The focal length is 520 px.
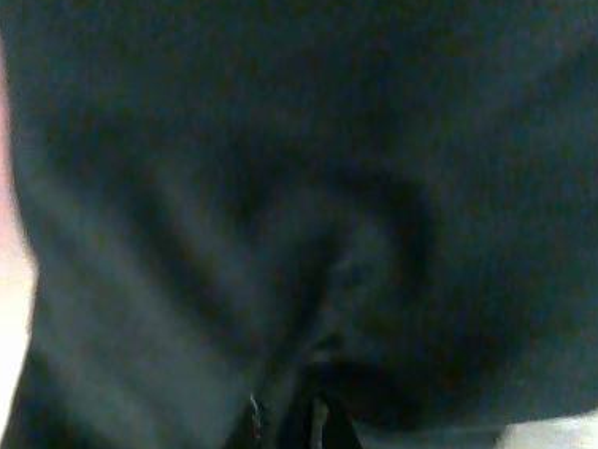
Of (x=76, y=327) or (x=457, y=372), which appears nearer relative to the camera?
(x=457, y=372)

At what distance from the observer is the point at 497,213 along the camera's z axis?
0.463 ft

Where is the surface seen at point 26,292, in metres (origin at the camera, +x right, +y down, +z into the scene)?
(-0.109, 0.027, 0.199)

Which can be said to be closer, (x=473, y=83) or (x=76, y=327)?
(x=473, y=83)

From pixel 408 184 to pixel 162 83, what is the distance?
8.0 centimetres

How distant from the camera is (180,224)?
0.534ft

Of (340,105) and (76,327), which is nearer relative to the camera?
(340,105)

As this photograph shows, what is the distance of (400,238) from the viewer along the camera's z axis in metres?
0.149

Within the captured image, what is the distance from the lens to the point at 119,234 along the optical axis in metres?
0.167

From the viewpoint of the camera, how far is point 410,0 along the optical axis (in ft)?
0.450

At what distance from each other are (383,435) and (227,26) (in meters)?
0.127

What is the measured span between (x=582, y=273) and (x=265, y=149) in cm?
9.2

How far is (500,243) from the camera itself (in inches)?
5.59

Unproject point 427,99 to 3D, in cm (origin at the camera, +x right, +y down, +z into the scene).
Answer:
(3.4, -3.4, 14.1)

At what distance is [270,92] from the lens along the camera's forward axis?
0.150m

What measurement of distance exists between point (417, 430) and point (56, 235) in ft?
0.437

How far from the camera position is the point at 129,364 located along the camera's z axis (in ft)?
0.569
